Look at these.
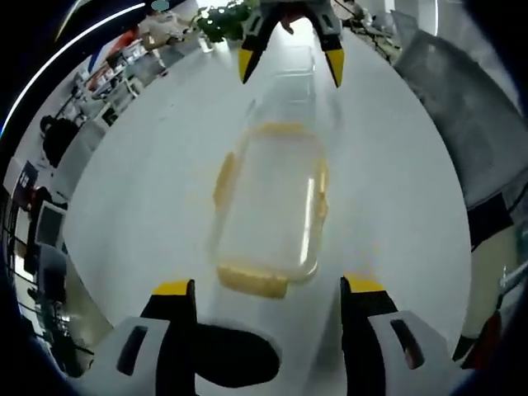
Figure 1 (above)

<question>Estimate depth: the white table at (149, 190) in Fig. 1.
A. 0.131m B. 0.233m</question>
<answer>B</answer>
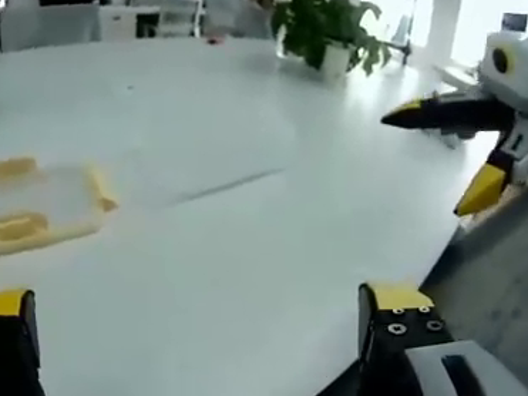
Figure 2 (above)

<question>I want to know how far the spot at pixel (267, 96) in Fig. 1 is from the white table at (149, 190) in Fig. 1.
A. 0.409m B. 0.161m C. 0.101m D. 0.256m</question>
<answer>D</answer>
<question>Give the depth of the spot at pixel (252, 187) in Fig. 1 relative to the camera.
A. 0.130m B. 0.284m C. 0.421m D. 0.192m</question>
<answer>D</answer>
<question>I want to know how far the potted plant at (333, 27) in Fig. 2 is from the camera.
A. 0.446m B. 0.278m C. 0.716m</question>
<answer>C</answer>
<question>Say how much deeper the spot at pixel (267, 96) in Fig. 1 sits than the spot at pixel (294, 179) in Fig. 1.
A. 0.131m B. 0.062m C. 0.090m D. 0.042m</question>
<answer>C</answer>
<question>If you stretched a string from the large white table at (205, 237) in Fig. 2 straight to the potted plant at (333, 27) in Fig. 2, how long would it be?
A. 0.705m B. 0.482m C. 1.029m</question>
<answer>A</answer>
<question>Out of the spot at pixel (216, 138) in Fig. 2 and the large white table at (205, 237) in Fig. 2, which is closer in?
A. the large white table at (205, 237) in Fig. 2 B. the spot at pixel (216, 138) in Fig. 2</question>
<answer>A</answer>
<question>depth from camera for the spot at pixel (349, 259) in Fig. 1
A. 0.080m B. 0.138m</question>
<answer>B</answer>
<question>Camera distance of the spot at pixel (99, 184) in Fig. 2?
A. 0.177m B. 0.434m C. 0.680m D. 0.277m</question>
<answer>D</answer>
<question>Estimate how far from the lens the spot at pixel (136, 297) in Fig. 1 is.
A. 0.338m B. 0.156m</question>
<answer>B</answer>
